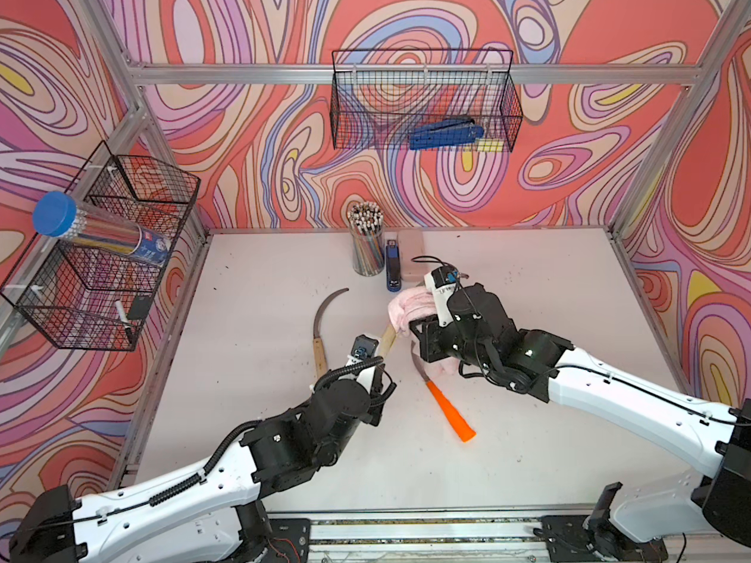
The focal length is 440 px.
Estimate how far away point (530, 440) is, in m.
0.87
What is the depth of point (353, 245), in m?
1.07
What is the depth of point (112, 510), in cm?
44.5
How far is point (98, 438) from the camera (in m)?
0.84
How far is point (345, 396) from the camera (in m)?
0.56
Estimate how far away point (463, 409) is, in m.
0.90
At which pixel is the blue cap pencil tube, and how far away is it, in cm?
(154, 247), 77.5 cm
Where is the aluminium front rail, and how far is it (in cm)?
(296, 541), 74.3 cm
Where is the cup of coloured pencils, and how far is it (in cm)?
(368, 249), 105.1 cm
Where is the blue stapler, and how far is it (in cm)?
(393, 252), 114.0 cm
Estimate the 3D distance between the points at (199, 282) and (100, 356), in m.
0.31
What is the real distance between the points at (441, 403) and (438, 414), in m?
0.02
